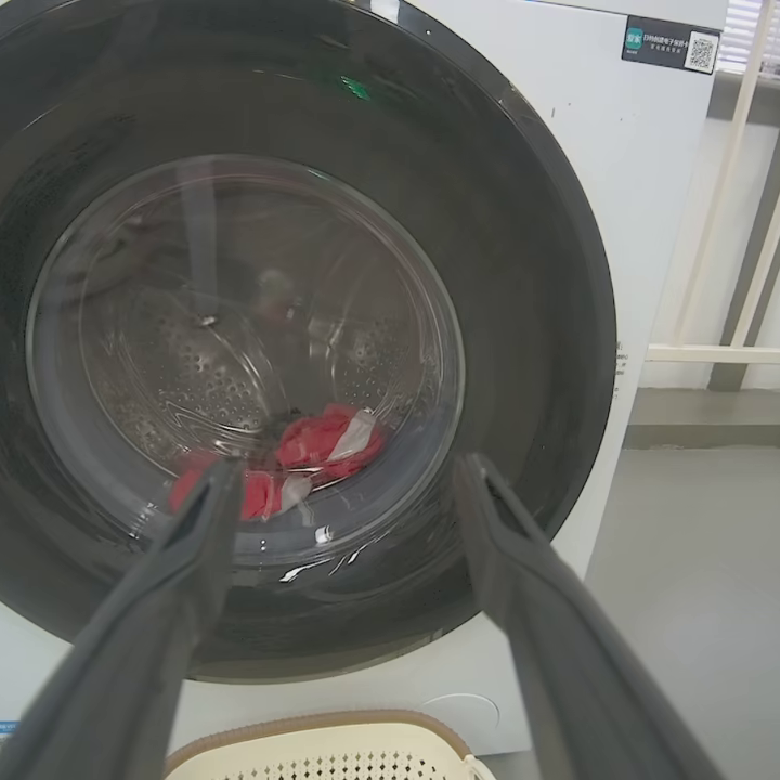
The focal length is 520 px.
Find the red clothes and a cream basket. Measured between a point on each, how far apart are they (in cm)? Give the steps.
Red clothes: at (325, 438), depth ≈ 47.6 cm
Cream basket: at (336, 749), depth ≈ 46.8 cm
Offset across the image ≈ 28.5 cm
Depth offset = 47.6 - 46.8 = 0.8 cm
Total distance = √(offset across the image² + depth offset²) = √(28.5² + 0.8²) = 28.5 cm
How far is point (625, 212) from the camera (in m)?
0.343
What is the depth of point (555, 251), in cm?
30.3
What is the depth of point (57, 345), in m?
0.353
